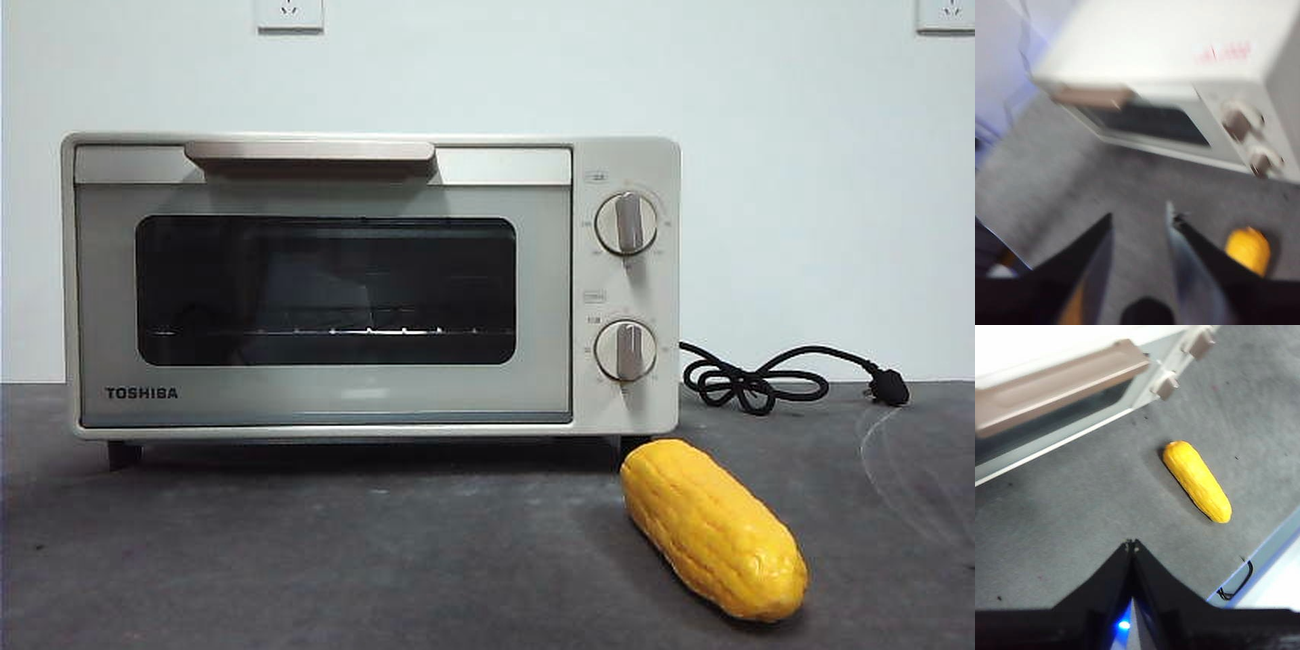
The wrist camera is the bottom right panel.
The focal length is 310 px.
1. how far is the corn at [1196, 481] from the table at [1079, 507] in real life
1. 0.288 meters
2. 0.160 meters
2
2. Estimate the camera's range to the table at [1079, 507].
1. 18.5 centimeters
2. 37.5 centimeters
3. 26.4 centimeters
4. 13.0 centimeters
2
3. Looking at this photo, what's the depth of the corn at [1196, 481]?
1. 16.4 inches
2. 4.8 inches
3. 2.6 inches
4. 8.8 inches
1
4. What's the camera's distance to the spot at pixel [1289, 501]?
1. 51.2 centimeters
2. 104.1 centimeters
1
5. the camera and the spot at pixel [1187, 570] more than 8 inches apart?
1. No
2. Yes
2
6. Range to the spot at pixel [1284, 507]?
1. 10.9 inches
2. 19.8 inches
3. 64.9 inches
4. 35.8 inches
2
